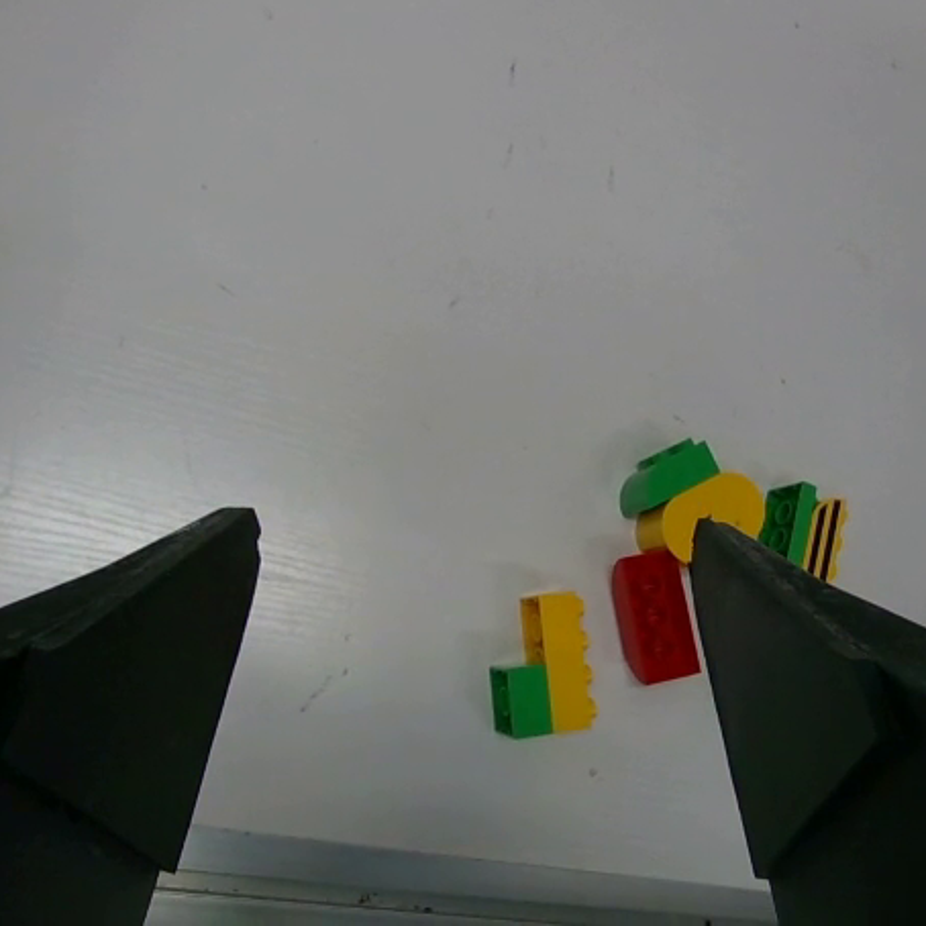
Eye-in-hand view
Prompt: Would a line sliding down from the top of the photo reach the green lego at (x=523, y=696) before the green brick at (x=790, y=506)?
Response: no

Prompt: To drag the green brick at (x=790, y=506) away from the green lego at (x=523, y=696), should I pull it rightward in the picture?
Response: yes

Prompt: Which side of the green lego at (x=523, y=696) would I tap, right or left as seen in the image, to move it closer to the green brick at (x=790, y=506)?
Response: left

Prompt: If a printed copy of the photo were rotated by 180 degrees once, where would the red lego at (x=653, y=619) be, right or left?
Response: left

